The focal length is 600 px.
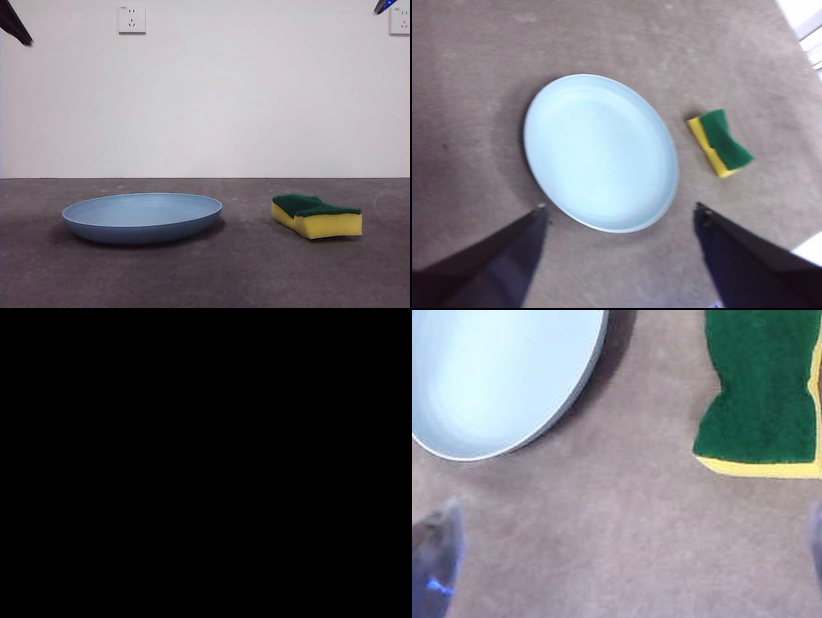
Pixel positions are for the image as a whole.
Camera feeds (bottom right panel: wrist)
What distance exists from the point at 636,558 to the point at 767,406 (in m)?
0.13

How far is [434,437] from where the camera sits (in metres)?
0.47

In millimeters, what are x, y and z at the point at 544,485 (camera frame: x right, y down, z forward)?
(-50, 15, 418)

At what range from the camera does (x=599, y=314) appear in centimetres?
40.0

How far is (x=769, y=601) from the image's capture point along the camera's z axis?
0.33m

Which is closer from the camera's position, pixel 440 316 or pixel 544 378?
pixel 544 378

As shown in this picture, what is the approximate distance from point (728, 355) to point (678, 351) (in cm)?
6.3

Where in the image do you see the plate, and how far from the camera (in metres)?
(502,330), 0.463 metres

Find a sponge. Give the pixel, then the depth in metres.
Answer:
(764,382), 0.315 metres

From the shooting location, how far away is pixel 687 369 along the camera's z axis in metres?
0.38

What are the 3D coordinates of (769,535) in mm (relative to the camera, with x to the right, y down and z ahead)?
(84, 39, 332)

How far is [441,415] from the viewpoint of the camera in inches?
18.79

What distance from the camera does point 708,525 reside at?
35.1 cm

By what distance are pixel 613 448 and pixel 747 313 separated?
0.414 ft

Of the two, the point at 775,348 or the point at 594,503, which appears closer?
the point at 775,348

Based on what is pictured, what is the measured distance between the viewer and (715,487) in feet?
1.16

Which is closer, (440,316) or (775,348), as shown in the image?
(775,348)

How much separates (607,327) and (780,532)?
0.613ft

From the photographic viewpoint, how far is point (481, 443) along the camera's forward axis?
44.8cm
